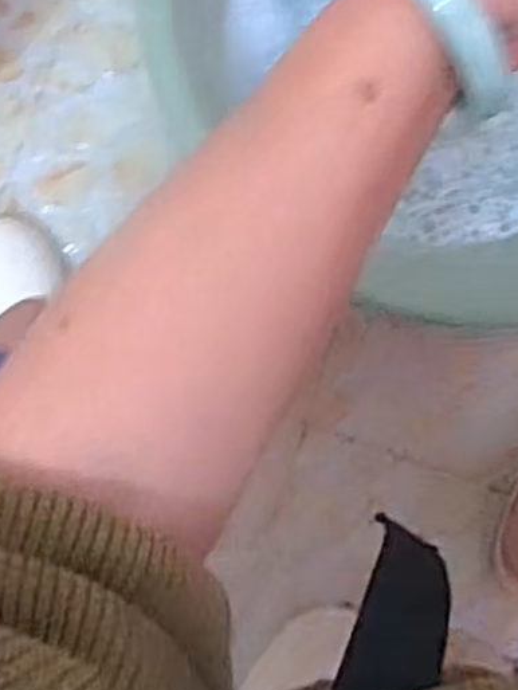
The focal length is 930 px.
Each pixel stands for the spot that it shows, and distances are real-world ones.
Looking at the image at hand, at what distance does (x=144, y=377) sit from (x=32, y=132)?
543mm

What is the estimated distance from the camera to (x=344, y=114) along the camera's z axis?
0.27 meters

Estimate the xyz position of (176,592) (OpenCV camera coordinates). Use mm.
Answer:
(-21, 60, 254)

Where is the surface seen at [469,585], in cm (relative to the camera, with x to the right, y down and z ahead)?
(16.9, 18.6, 79.9)

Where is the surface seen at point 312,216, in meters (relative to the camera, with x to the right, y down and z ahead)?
(0.016, -0.038, 0.273)

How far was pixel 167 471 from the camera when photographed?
26.8 centimetres

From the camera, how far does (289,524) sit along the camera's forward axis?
0.81 m

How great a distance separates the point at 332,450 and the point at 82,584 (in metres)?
0.58

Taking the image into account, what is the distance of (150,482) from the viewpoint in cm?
26.6

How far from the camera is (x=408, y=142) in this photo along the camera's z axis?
285mm

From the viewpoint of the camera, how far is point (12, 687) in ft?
0.68

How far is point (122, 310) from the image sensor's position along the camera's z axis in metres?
0.26

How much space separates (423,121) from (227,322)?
3.51 inches

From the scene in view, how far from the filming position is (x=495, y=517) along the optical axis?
2.601 feet

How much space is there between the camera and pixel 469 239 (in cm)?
73.5
